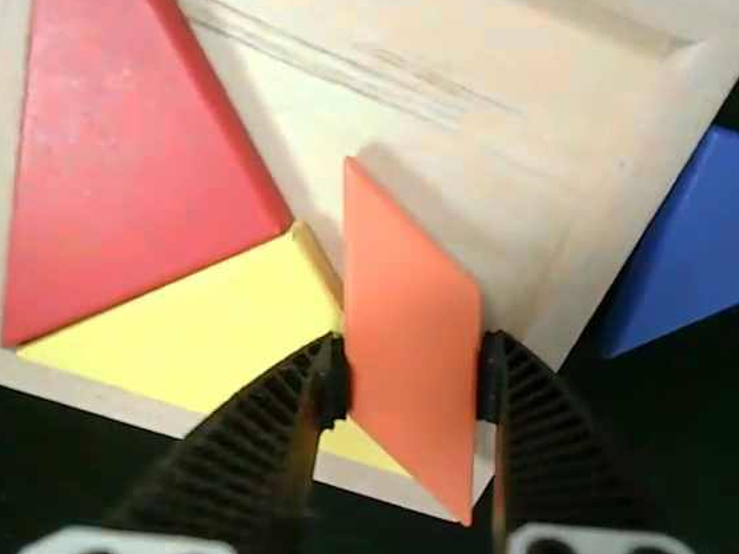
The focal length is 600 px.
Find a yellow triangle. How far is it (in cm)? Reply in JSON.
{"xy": [201, 330], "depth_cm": 12.4}
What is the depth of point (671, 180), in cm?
11.2
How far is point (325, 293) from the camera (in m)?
0.12
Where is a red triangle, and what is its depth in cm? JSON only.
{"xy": [121, 164], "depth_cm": 10.9}
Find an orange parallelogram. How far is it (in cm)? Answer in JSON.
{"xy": [406, 298], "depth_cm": 11.6}
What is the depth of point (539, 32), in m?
0.10
